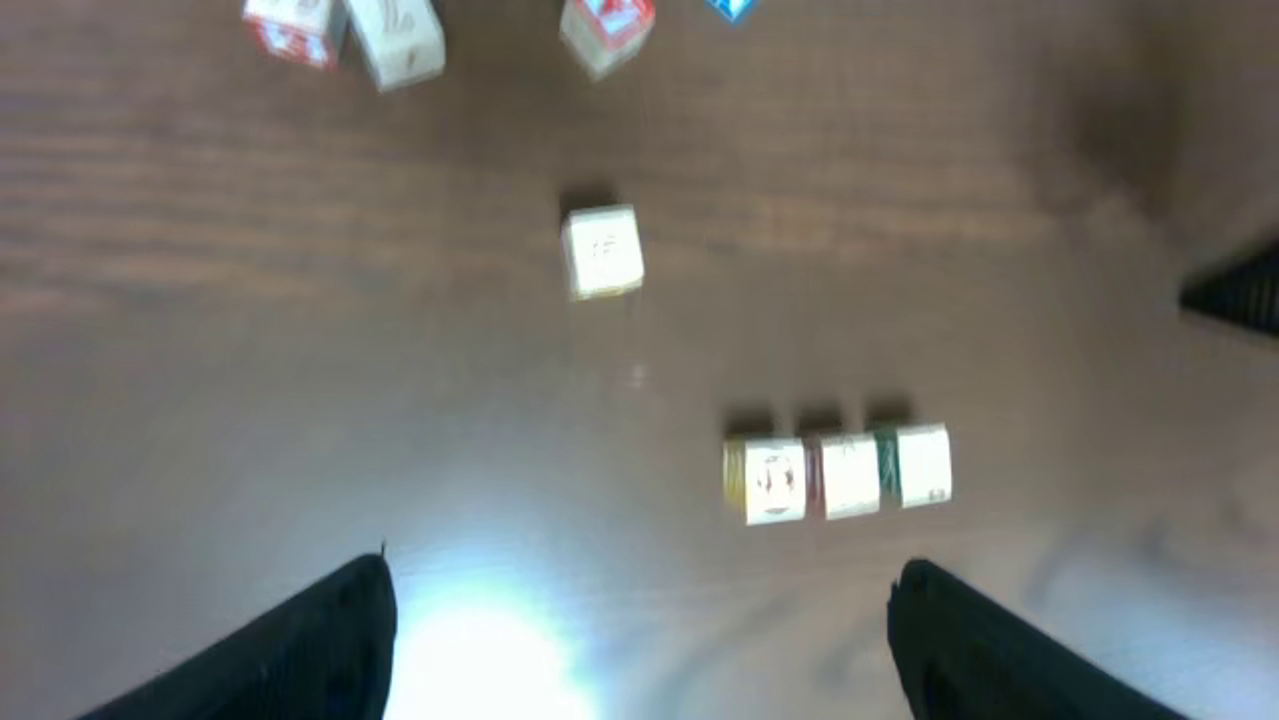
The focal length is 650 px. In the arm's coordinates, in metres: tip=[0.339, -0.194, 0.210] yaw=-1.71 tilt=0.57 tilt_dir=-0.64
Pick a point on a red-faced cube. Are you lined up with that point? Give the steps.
Red-faced cube: pixel (290, 33)
Going straight down, the gripper lands at: (506, 448)
Gap right in the picture ~ -0.090 m
Gap up in the picture ~ 0.170 m
Picture right, in the arm's axes = (cos(yaw), sin(yaw)) = (cos(-1.71), sin(-1.71)) = (-0.139, -0.990)
Picture up, in the arm's axes = (-sin(yaw), cos(yaw)) = (0.990, -0.139)
Move = gap right * picture right + gap up * picture up = -0.090 * (-0.139, -0.990) + 0.170 * (0.990, -0.139) = (0.181, 0.065) m
Goal = tip + move = (0.339, -0.194) + (0.181, 0.065) = (0.520, -0.129) m
Distance to move = sqrt(0.181**2 + 0.065**2) = 0.192 m
Lined up (within 0.02 m)? 0.192 >= 0.02, so no
